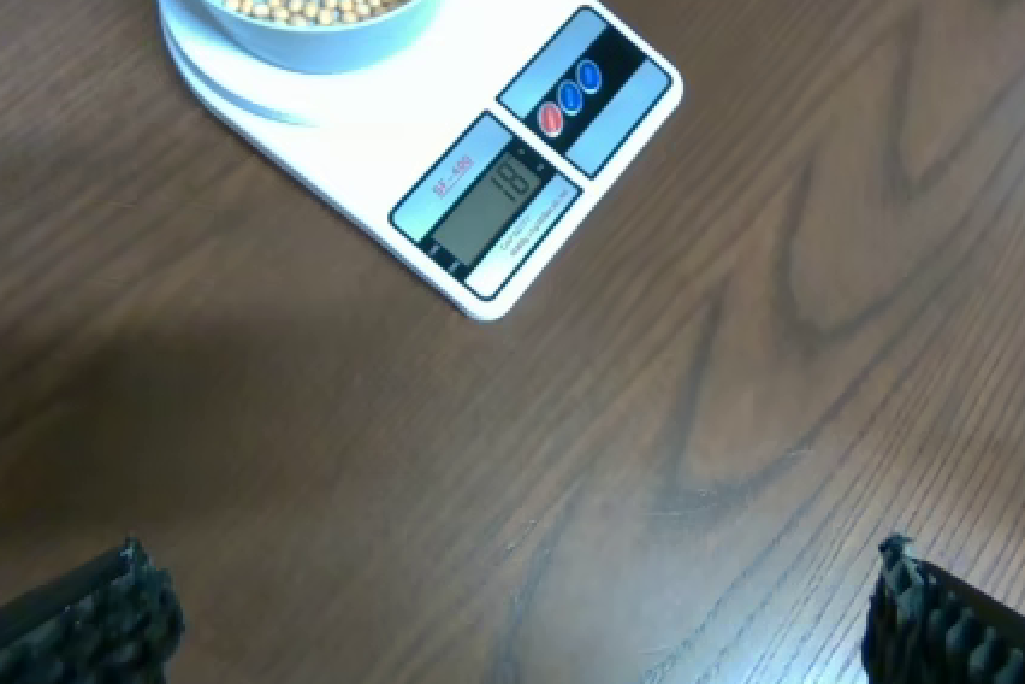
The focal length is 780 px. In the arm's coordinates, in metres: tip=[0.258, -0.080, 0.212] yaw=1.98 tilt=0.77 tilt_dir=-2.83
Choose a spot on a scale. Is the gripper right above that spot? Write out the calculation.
Scale: at (480, 42)
Going straight down, the gripper lands at: (470, 584)
Gap right in the image ≈ -0.002 m
Gap up in the image ≈ 0.229 m
Image right, in the arm's axes = (cos(yaw), sin(yaw)) = (cos(1.98), sin(1.98)) = (-0.398, 0.917)
Image up, in the arm's axes = (-sin(yaw), cos(yaw)) = (-0.917, -0.398)
Move = gap right × image right + gap up × image up = -0.002 × (-0.398, 0.917) + 0.229 × (-0.917, -0.398) = (-0.209, -0.093) m
Target = tip + move = (0.258, -0.080) + (-0.209, -0.093) = (0.049, -0.173) m
Length of the move = √((-0.209)² + (-0.093)²) = 0.229 m
Lined up (within 0.02 m)? 0.229 ≥ 0.02, so no
